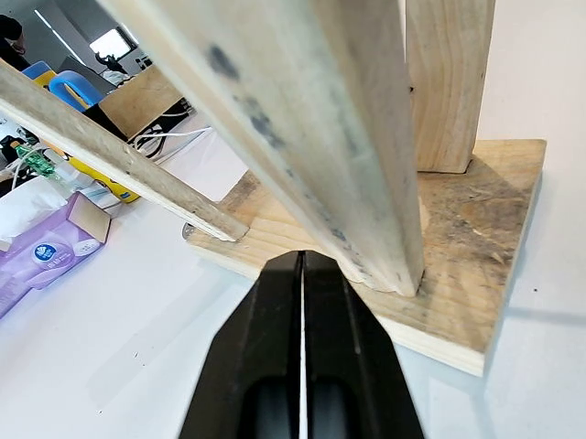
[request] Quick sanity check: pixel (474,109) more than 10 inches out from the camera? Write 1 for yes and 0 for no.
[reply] 0
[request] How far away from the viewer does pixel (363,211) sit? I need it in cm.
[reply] 7.4 centimeters.
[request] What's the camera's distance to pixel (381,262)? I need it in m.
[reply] 0.097 meters.
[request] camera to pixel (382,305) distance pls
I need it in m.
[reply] 0.122 meters.
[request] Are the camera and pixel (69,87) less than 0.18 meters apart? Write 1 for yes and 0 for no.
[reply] 0
